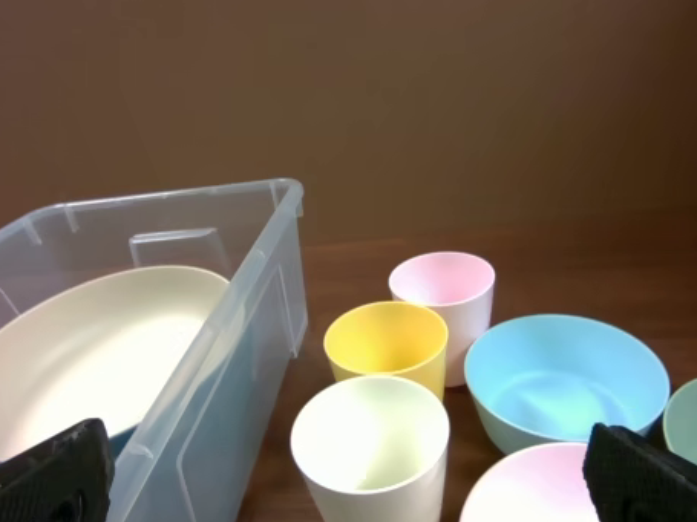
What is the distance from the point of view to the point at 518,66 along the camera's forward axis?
0.525m

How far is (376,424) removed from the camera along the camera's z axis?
0.276 m

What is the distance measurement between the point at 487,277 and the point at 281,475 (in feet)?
0.638

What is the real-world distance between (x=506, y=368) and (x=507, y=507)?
0.121m

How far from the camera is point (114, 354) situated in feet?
1.378

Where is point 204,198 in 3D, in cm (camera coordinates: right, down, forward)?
(-12.9, -5.6, 44.9)

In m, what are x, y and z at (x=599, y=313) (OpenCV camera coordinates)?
(0.219, 0.045, 0.425)

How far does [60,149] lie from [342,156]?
0.342 meters

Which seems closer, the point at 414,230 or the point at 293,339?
the point at 293,339

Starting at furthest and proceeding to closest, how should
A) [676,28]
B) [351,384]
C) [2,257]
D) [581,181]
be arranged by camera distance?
[581,181]
[676,28]
[2,257]
[351,384]

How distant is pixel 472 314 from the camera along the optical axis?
0.337 meters

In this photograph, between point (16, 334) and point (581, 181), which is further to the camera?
point (581, 181)

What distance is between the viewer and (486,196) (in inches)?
23.44

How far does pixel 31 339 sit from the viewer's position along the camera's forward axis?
1.310 feet

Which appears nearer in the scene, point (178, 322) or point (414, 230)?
point (178, 322)

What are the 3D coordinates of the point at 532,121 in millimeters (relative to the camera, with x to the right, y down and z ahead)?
(206, -156, 550)

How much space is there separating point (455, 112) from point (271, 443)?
0.397 meters

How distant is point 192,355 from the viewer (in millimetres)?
224

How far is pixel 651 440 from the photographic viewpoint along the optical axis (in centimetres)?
26.9

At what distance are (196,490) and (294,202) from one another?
227 millimetres

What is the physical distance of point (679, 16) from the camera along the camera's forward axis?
0.490m

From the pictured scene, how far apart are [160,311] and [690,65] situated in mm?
588

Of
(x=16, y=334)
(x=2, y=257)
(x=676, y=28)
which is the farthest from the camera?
(x=676, y=28)
